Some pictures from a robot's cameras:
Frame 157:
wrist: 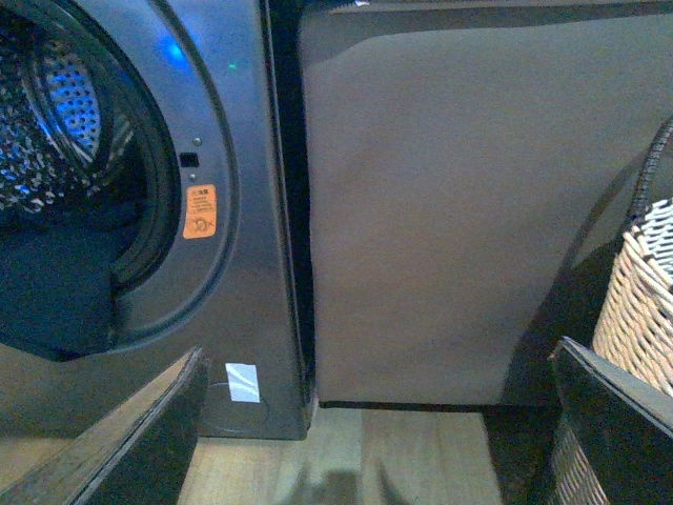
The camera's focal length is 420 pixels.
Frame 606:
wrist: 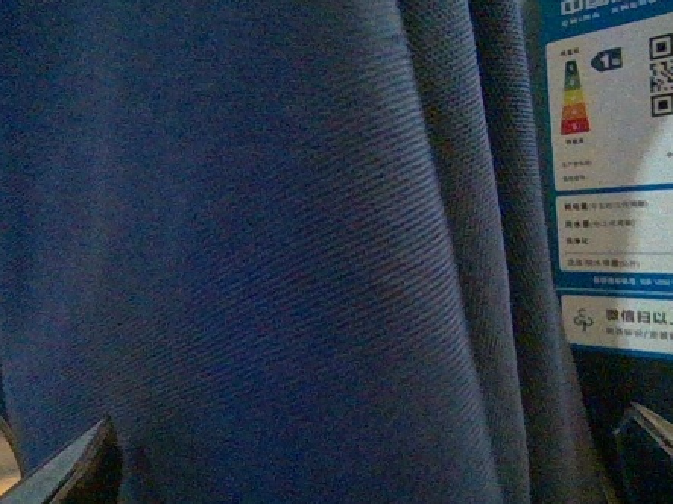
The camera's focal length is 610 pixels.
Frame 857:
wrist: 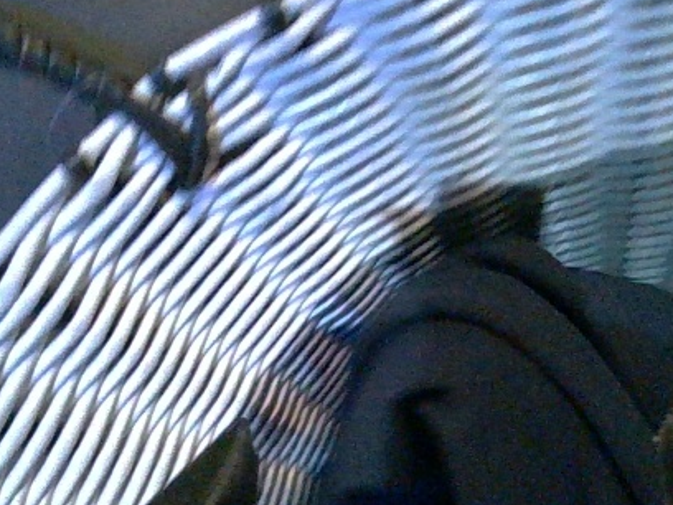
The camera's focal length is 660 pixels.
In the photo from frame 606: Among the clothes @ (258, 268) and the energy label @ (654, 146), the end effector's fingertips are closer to the clothes.
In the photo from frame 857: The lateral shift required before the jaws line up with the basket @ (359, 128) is 0.019 metres to the left.
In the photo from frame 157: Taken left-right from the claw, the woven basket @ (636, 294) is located 0.230 metres to the right.
